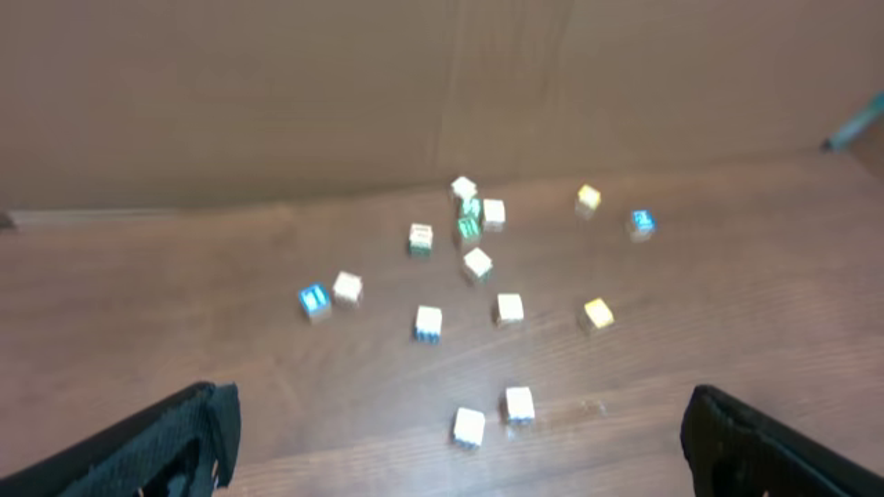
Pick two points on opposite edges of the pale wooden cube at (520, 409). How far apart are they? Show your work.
Actual size ~ 4.0 cm
Opposite edges: (520, 387), (520, 423)
Apparent size = 423 - 387 = 36 px
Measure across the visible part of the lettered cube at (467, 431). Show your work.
Actual size ~ 4.1 cm
Opposite edges: (465, 447), (471, 411)
Apparent size = sqrt((471 - 465)**2 + (447 - 411)**2) = 36 px
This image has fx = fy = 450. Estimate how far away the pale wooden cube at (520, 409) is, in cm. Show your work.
Depth = focal length * actual size / apparent size = 450 * 4.0 / 36 = 50.0 cm
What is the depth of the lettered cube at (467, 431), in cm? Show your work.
Depth = focal length * actual size / apparent size = 450 * 4.1 / 36 = 51.2 cm
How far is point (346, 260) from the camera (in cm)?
64.8
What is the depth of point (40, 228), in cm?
62.3
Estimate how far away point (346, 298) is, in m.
0.593
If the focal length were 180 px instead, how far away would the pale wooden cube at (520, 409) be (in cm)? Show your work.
Depth = focal length * actual size / apparent size = 180 * 4.0 / 36 = 20.0 cm
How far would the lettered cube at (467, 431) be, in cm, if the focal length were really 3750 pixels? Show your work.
Depth = focal length * actual size / apparent size = 3750 * 4.1 / 36 = 427.1 cm
